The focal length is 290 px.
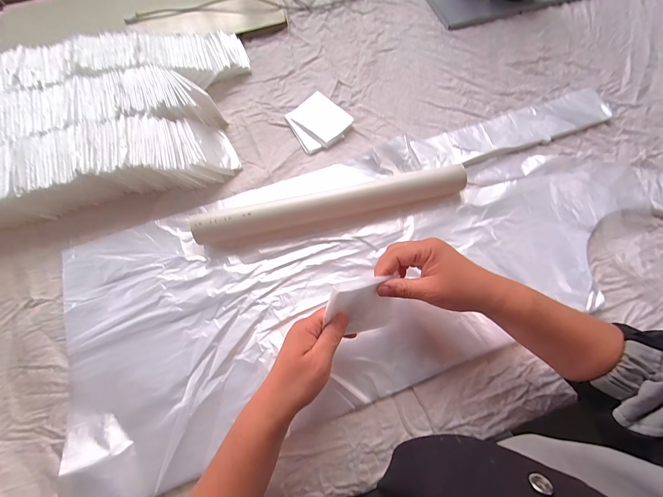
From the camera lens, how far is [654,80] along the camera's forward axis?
0.481 meters

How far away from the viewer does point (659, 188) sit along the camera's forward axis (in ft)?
1.318

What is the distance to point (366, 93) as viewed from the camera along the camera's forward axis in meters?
0.492

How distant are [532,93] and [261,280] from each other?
0.532 m

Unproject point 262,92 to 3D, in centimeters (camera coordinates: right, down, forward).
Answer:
(-11.7, -26.7, 49.5)

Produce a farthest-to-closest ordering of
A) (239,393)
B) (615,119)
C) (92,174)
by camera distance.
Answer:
(615,119) > (92,174) > (239,393)

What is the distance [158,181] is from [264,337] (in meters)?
0.261

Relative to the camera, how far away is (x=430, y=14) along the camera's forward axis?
0.561 metres

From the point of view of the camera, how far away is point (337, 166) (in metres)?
0.432

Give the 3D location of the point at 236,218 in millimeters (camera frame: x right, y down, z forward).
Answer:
(-118, -37, 362)

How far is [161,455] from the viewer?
0.299 m

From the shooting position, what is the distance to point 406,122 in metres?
0.469

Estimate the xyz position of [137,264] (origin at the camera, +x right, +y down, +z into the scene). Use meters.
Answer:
(-0.248, 0.020, 0.371)

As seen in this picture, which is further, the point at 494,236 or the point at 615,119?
the point at 615,119

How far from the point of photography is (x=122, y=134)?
0.385 metres

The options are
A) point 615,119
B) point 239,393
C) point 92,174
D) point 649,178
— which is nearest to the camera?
point 239,393

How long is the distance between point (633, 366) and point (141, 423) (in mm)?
465

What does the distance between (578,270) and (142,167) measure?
1.872 feet

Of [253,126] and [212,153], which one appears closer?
[212,153]

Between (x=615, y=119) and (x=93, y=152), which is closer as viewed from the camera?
(x=93, y=152)

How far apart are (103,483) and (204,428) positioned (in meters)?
0.098

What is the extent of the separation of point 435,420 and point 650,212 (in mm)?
400

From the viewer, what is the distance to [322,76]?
1.656 feet
